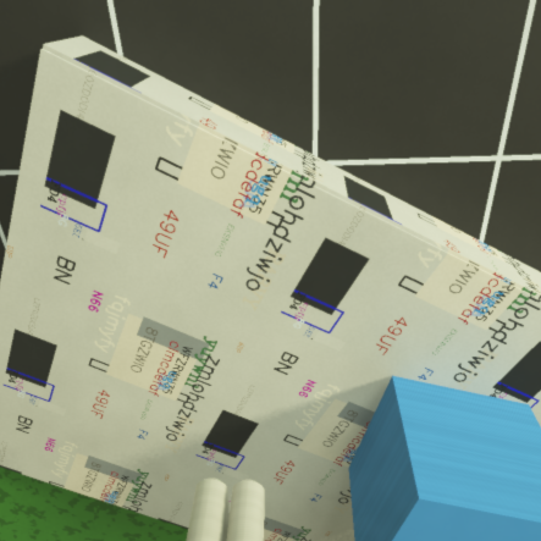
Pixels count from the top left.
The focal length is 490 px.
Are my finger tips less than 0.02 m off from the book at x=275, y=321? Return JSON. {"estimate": false}
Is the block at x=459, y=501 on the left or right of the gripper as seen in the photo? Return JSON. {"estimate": "right"}
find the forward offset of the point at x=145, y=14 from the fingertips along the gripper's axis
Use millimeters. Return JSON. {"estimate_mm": 77}
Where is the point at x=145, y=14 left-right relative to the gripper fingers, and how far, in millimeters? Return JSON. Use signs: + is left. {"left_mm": 26}
